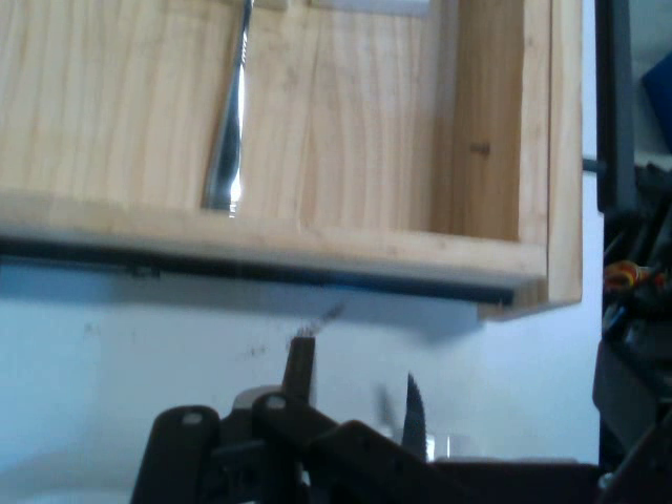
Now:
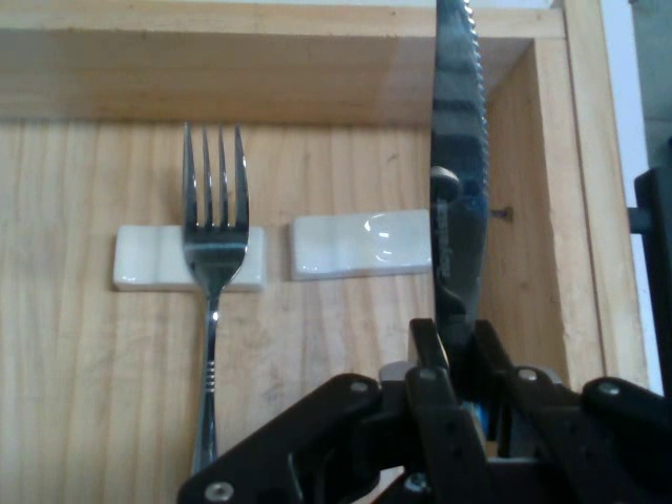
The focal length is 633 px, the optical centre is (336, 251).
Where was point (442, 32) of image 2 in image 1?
out of view
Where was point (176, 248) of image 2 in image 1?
out of view
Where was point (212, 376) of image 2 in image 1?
[243, 56]
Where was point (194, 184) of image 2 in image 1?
out of view
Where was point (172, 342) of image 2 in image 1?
[210, 37]
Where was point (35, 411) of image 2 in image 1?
[96, 70]
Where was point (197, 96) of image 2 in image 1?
out of view
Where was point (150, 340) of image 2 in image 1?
[193, 32]
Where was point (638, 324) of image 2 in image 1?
[579, 3]
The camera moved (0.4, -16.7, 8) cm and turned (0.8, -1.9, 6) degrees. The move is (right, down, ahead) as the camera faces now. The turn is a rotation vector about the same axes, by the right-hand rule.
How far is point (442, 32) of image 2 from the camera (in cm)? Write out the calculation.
Match in image 1: out of view, so can't triangulate
Depth ~ 16.5 cm
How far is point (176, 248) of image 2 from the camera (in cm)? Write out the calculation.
Match in image 1: out of view, so can't triangulate
Depth ~ 31.9 cm
